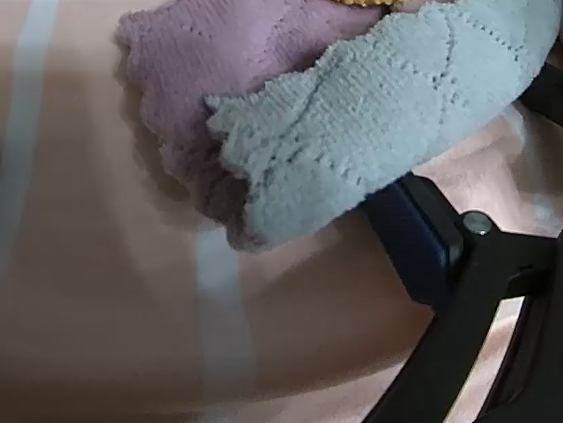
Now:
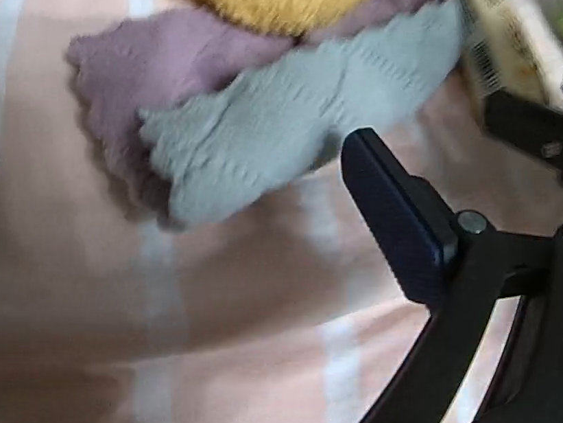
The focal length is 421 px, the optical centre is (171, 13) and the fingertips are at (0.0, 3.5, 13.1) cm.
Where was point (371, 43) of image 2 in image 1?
[476, 8]
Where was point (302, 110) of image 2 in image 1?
[409, 89]
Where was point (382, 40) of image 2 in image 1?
[488, 5]
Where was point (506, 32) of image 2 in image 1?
out of view
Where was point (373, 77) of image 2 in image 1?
[483, 49]
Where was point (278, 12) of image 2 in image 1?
out of view
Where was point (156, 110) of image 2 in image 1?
[228, 95]
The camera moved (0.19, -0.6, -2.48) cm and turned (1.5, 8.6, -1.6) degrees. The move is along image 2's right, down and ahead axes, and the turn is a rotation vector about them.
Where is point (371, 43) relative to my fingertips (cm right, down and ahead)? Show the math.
In image 1: (476, 8)
Lens distortion: too large to triangulate
Estimated depth ~ 14.2 cm
Right of the camera ~ 7.3 cm
Down from the camera ~ 1.1 cm
From the fingertips = (right, down, depth) - fingertips = (7.3, 1.1, 14.2) - (0.0, 3.5, 13.1) = (7.3, -2.4, 1.1) cm
Between the fingers? no
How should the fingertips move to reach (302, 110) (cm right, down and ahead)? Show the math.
In image 1: (409, 89)
Lens distortion: too large to triangulate
Estimated depth ~ 12.3 cm
Right of the camera ~ 4.0 cm
Down from the camera ~ 3.0 cm
From the fingertips = (right, down, depth) - fingertips = (4.0, 3.0, 12.3) - (0.0, 3.5, 13.1) = (4.0, -0.5, -0.8) cm
Between the fingers? maybe
